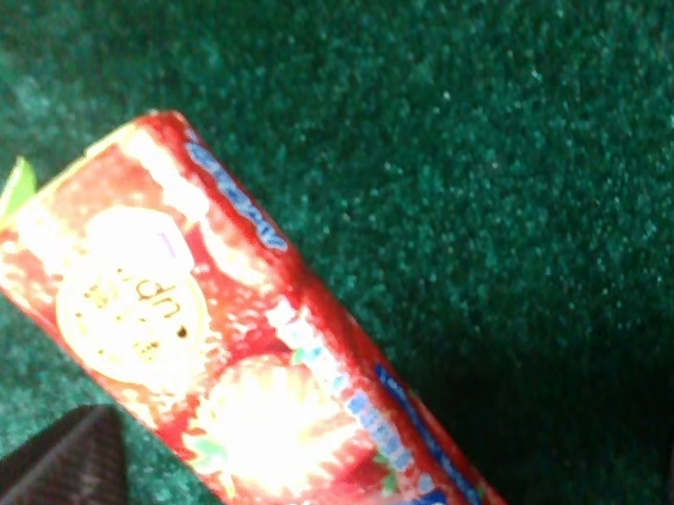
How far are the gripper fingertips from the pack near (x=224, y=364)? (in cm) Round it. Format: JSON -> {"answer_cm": 4}
